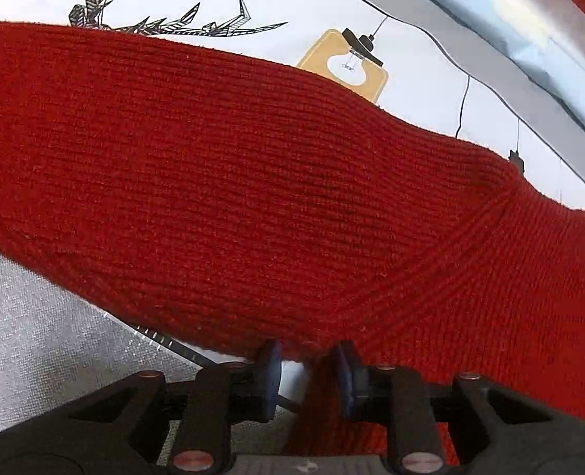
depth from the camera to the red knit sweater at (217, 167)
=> 7.3 inches
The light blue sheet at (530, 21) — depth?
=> 16.2 inches
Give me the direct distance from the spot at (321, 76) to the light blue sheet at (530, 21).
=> 16.5 inches
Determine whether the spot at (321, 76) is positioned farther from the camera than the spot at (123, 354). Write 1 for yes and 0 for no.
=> 1
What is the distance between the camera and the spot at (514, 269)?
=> 8.7 inches
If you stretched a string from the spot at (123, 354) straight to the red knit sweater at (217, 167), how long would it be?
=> 3.8 inches
